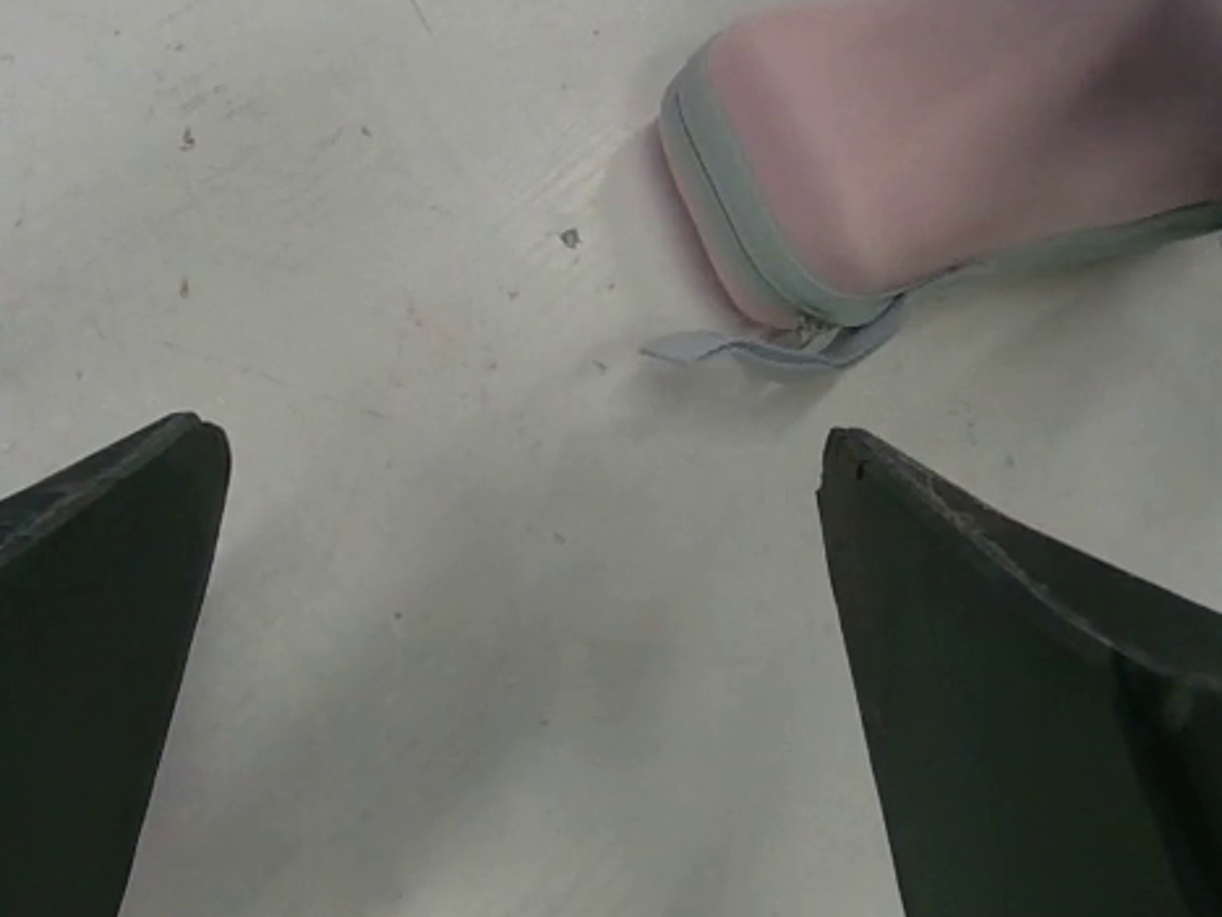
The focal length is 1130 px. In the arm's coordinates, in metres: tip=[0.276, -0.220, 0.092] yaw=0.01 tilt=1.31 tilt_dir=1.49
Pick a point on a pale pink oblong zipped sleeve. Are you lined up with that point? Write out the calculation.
Pale pink oblong zipped sleeve: pixel (998, 134)
Where the gripper would land, going straight down: (392, 563)
Error right in the image: about 0.114 m
Error up in the image: about 0.089 m
Image right, in the arm's axes = (cos(yaw), sin(yaw)) = (cos(0.01), sin(0.01)) = (1.000, 0.010)
Image up, in the arm's axes = (-sin(yaw), cos(yaw)) = (-0.010, 1.000)
Move = error right * image right + error up * image up = 0.114 * (1.000, 0.010) + 0.089 * (-0.010, 1.000) = (0.113, 0.090) m
Goal = tip + move = (0.276, -0.220) + (0.113, 0.090) = (0.389, -0.130) m
Length of the move = sqrt(0.113^2 + 0.090^2) = 0.144 m
Lined up (within 0.02 m)? 0.144 >= 0.02, so no
